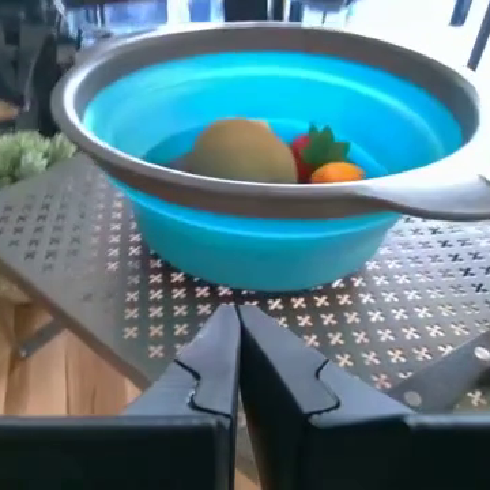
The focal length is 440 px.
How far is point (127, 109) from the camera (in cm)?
25.5
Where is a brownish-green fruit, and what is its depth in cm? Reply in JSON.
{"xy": [238, 151], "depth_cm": 23.0}
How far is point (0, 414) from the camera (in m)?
0.313
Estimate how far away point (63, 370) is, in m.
0.340
